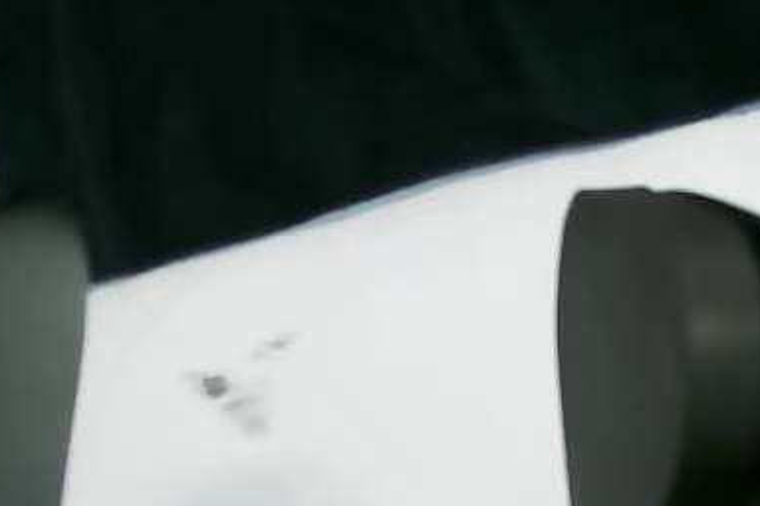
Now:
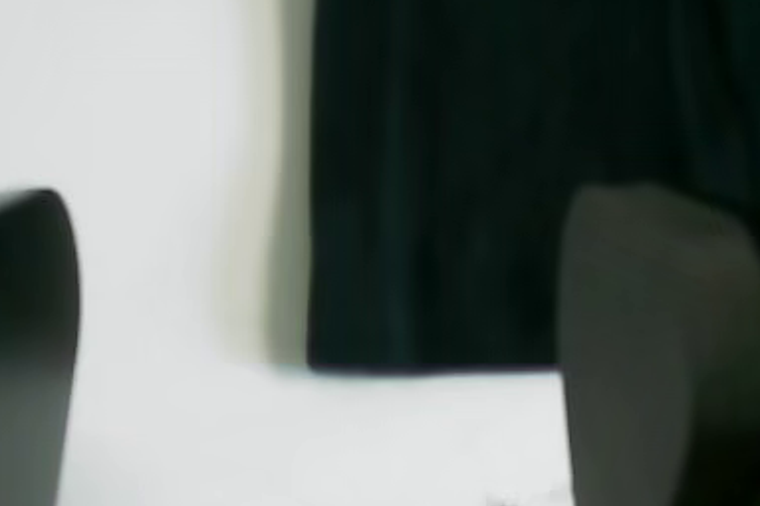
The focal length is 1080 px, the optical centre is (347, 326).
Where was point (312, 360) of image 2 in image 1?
hidden
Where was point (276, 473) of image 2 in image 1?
out of view
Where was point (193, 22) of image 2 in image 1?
out of view
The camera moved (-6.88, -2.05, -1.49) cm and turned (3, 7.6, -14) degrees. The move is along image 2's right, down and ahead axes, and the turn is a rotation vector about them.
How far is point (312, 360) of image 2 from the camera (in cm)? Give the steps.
In image 1: hidden, so can't triangulate
Depth by eye ≈ 18.5 cm
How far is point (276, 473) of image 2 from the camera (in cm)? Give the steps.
In image 1: out of view, so can't triangulate
Depth by eye ≈ 18.1 cm
